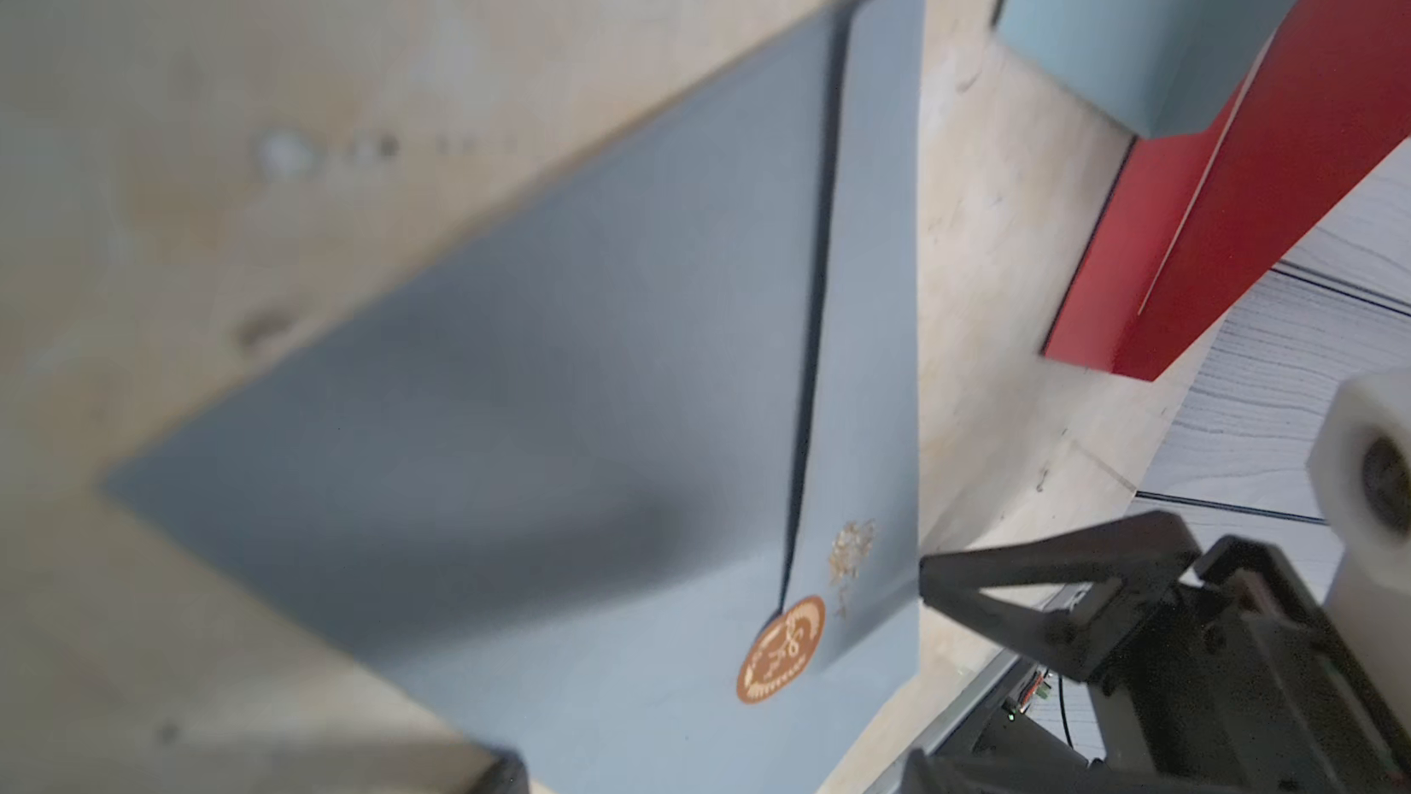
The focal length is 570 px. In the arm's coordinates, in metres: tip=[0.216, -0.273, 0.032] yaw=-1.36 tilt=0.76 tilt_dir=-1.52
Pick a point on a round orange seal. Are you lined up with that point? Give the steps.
Round orange seal: pixel (781, 651)
Spot straight below the gripper: (628, 695)
Error right in the picture ~ 0.044 m
Error up in the picture ~ -0.025 m, ignoring height (the point only appears above the landing spot because of the viewpoint)
Picture right, in the arm's axes = (cos(yaw), sin(yaw)) = (cos(-1.36), sin(-1.36)) = (0.209, -0.978)
Picture up, in the arm's axes = (-sin(yaw), cos(yaw)) = (0.978, 0.209)
Move = error right * picture right + error up * picture up = 0.044 * (0.209, -0.978) + (-0.025) * (0.978, 0.209) = (-0.015, -0.048) m
Target = tip + move = (0.216, -0.273) + (-0.015, -0.048) = (0.201, -0.321) m
Length of the move = sqrt((-0.015)**2 + (-0.048)**2) = 0.050 m
Lined up (within 0.02 m)? 0.050 >= 0.02, so no
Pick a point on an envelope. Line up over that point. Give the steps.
Envelope: pixel (588, 459)
Spot straight below the gripper: (628, 695)
Error right in the picture ~ -0.002 m
Error up in the picture ~ 0.051 m
Picture right, in the arm's axes = (cos(yaw), sin(yaw)) = (cos(-1.36), sin(-1.36)) = (0.209, -0.978)
Picture up, in the arm's axes = (-sin(yaw), cos(yaw)) = (0.978, 0.209)
Move = error right * picture right + error up * picture up = -0.002 * (0.209, -0.978) + 0.051 * (0.978, 0.209) = (0.049, 0.013) m
Target = tip + move = (0.216, -0.273) + (0.049, 0.013) = (0.265, -0.260) m
Length of the move = sqrt(0.049**2 + 0.013**2) = 0.051 m
Already lined up (within 0.02 m)? 0.051 >= 0.02, so no
